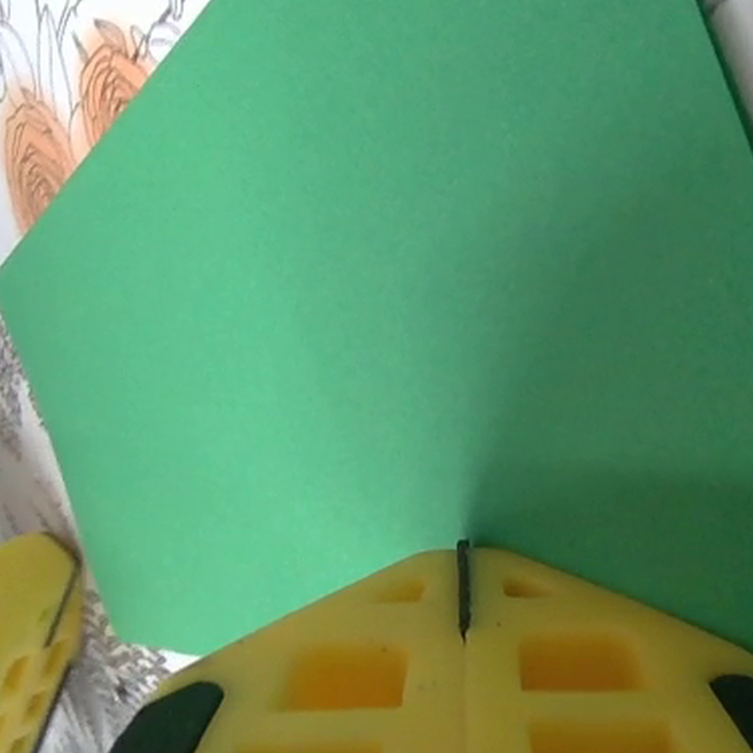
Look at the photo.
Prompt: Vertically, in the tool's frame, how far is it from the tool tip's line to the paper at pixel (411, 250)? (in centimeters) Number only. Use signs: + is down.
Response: -3.9

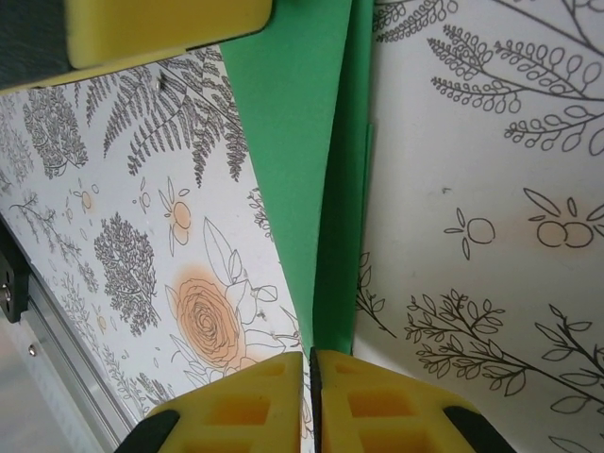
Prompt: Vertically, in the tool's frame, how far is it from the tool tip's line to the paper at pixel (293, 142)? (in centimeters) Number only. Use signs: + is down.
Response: -5.1

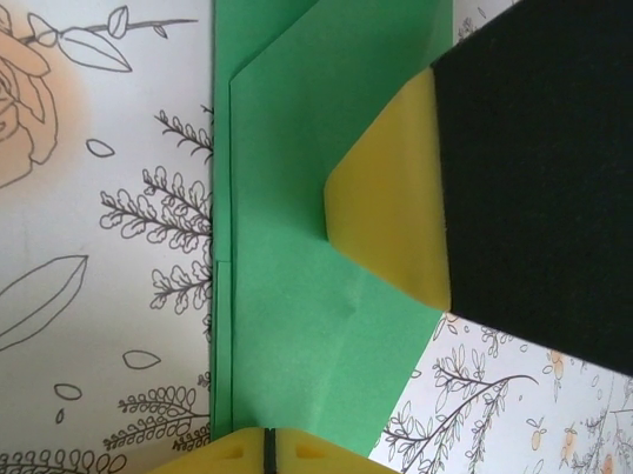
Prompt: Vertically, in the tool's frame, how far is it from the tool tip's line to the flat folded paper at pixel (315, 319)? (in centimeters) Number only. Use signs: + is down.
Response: -1.8

